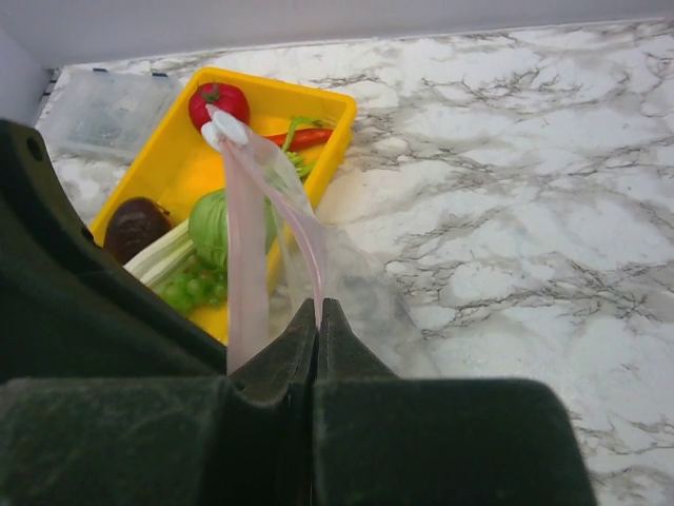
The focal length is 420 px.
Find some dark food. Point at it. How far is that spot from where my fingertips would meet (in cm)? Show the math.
Where the fingertips would meet: at (322, 310), depth ≈ 14.9 cm
Dark food: at (139, 221), depth ≈ 48.4 cm
Forward = object depth - fingertip depth = 48.4 - 14.9 = 33.5 cm
Right of the fingertips ≈ -22.9 cm
Down from the fingertips ≈ -5.9 cm
Distance = sqrt(forward^2 + right^2 + down^2) = sqrt(33.5^2 + (-22.9)^2 + (-5.9)^2) = 41.0 cm
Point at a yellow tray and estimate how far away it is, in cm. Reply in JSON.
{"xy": [176, 169], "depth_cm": 57.7}
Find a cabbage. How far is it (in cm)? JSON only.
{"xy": [209, 211], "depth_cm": 41.5}
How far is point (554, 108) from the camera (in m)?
0.508
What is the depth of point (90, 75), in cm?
65.8
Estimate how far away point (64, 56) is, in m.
0.740
